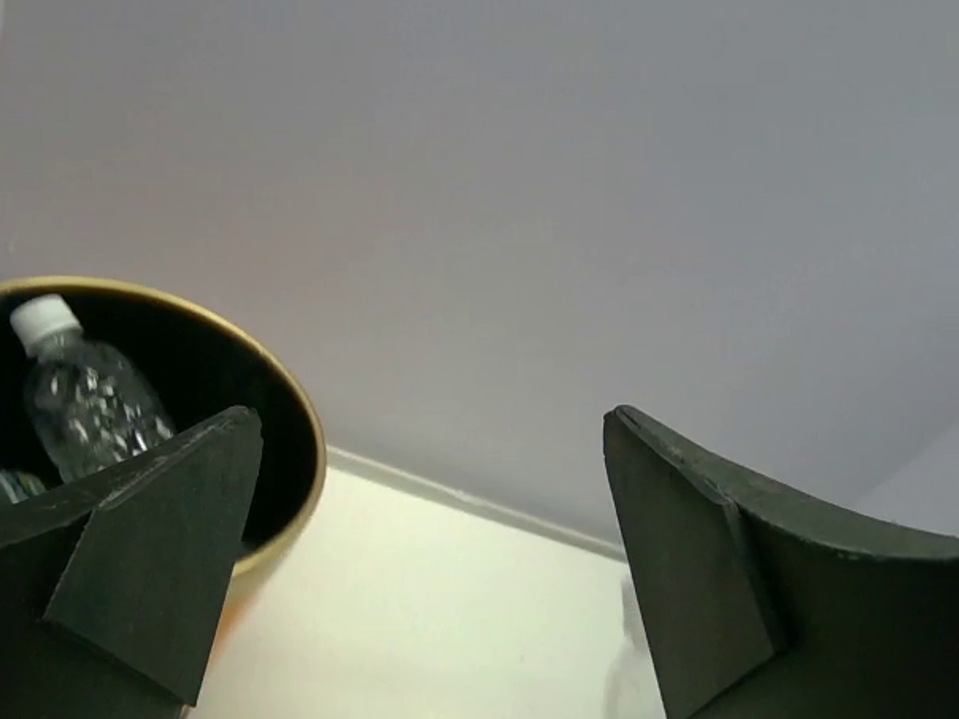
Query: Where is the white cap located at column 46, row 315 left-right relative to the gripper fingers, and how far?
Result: left 22.4 centimeters
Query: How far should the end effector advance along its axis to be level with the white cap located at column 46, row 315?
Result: 15.2 centimeters
